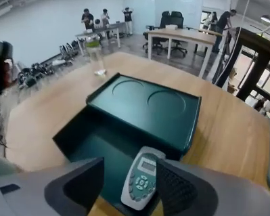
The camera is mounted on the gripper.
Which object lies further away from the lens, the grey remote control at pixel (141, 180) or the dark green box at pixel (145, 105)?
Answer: The dark green box, I'd say.
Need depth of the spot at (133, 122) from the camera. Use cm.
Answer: Around 20.0 cm.
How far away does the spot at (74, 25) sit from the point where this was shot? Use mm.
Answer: 3557 mm from the camera.
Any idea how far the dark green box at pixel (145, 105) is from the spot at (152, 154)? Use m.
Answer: 0.104 m or so.
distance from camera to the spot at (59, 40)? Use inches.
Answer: Around 136.7 in.
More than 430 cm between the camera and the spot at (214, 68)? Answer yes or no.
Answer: no
